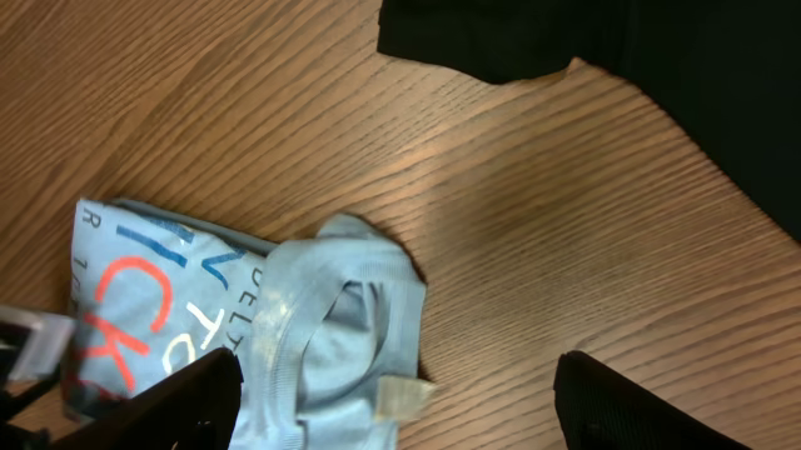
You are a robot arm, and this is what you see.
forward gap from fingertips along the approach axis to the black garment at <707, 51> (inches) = 6.4
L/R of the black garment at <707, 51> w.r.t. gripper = right
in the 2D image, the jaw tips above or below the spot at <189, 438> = above
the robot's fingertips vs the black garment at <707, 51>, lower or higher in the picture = lower
